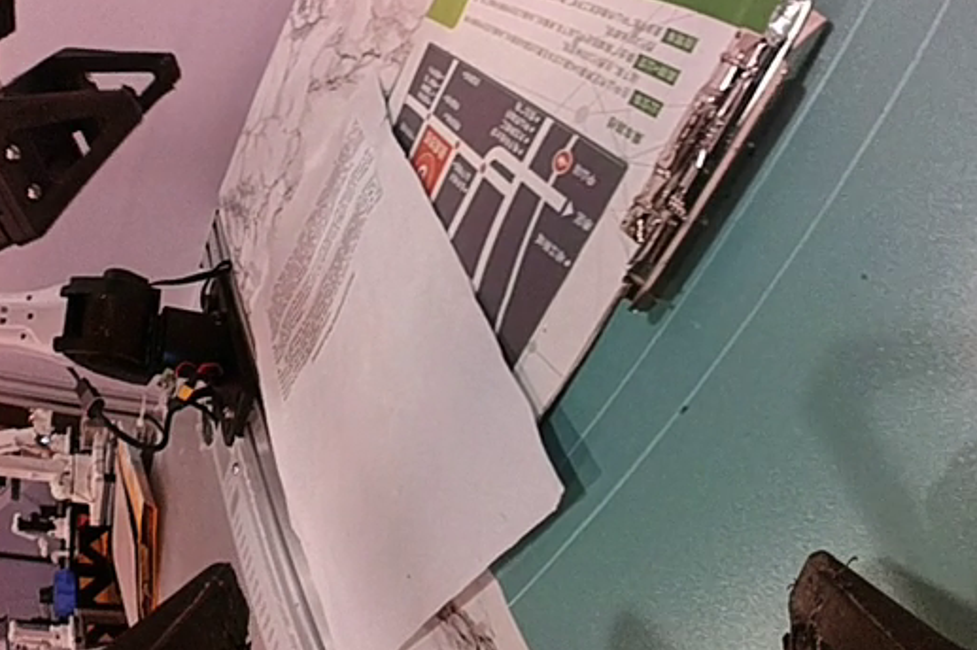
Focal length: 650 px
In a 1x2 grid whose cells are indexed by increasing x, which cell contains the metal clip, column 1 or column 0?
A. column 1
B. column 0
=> A
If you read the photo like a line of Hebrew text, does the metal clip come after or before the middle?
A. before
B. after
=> A
